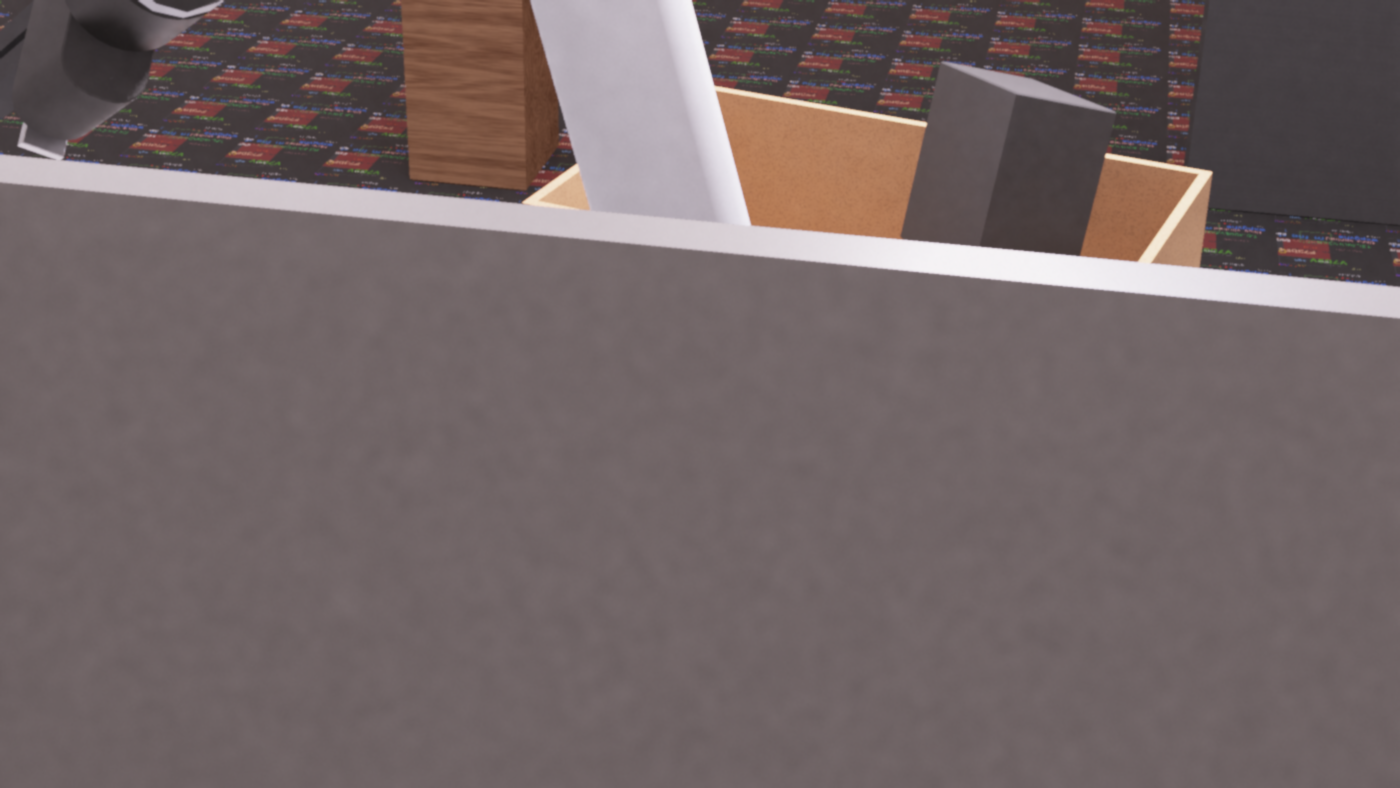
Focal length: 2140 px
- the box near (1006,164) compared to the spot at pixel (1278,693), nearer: the spot at pixel (1278,693)
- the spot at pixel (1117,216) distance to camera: 1146mm
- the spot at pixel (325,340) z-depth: 633mm
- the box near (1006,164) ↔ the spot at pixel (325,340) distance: 468mm
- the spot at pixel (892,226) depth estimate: 1206mm
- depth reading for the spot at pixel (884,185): 1197mm
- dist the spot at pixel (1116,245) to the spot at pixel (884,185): 134mm
